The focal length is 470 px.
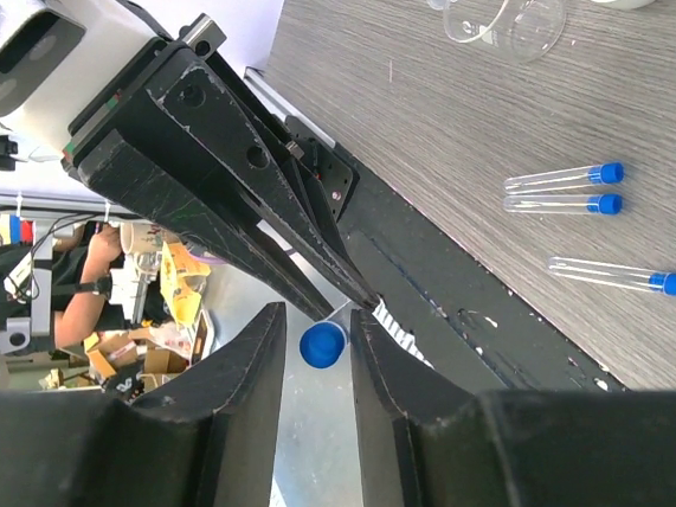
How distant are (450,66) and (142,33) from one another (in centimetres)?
32.3

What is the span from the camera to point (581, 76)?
1.049 feet

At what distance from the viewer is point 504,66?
37.1 centimetres

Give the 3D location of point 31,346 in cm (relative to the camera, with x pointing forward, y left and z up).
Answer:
(84.2, 57.4, -17.4)

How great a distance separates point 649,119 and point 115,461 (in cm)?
33.9

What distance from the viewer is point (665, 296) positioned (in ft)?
0.904

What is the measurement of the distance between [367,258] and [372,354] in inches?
16.31

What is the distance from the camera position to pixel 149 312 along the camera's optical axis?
65.18 inches

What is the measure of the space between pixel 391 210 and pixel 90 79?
35.2 centimetres

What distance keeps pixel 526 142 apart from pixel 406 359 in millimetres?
308

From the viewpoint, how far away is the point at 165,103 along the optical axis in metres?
0.157

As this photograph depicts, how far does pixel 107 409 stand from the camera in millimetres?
35

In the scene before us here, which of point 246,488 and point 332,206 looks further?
point 332,206

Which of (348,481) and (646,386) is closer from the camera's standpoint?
(646,386)

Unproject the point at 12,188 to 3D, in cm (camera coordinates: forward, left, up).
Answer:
(69.9, 50.6, 10.0)

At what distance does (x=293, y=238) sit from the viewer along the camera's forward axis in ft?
0.628

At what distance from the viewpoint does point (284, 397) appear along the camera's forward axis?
25.93 inches

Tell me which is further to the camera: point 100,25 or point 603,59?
point 603,59

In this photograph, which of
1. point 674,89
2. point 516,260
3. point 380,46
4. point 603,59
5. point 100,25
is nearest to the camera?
point 100,25

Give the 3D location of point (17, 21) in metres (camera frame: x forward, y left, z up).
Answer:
(0.118, 0.084, 0.061)

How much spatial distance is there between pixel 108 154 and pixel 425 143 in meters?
0.336

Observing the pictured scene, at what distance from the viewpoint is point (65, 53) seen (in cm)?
14.7

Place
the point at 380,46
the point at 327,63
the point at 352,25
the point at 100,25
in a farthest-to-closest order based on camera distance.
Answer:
the point at 327,63, the point at 352,25, the point at 380,46, the point at 100,25
